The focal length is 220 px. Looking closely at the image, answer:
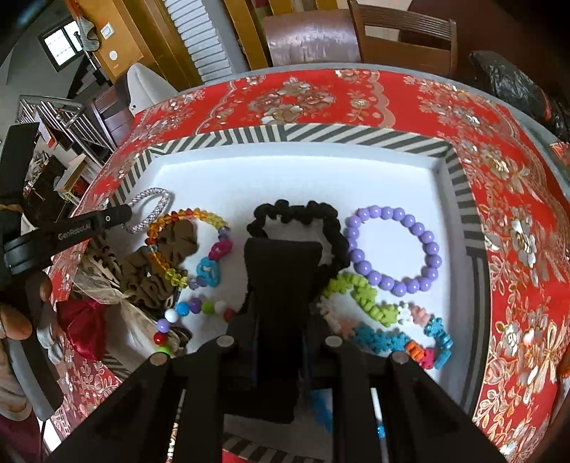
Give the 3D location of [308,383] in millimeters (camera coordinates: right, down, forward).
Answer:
(12, 50, 66)

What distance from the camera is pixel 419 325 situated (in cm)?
10.6

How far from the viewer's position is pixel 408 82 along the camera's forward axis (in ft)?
0.78

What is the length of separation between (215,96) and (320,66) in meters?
0.22

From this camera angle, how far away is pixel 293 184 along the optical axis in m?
0.18

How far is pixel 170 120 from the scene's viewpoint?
1.148ft

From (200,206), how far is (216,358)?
15.5 cm

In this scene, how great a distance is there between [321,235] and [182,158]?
19.4 cm

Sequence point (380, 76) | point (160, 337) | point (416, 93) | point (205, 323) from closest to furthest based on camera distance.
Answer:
point (160, 337) → point (205, 323) → point (416, 93) → point (380, 76)

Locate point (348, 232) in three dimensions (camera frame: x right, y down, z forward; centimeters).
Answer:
(5.0, -0.7, 14.3)

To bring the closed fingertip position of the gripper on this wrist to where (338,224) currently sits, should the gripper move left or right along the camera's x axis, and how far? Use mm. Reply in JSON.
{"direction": "right", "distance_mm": 41}

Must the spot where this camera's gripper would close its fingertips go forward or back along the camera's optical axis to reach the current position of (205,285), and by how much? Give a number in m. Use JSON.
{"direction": "forward", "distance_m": 0.023}

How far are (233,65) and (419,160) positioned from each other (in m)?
1.05

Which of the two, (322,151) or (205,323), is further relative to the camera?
(322,151)

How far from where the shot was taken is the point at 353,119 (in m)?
0.21

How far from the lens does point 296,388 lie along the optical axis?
0.09m

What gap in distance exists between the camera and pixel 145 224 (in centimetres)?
18.9

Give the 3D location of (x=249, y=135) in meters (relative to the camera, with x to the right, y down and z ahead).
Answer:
(-0.024, -0.103, 0.188)

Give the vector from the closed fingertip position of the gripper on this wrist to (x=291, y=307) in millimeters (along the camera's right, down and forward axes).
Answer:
(7, -6, -27)

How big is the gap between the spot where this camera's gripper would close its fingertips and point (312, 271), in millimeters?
35

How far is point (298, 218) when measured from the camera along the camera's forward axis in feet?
0.52

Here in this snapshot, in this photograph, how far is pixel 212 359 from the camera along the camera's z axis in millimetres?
67

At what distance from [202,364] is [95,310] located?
13.8cm

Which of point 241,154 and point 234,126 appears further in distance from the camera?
point 234,126

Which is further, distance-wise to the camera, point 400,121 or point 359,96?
point 359,96

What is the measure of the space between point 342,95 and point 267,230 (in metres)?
0.24

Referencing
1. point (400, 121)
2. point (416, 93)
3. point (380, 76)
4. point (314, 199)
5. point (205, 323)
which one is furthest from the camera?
point (380, 76)
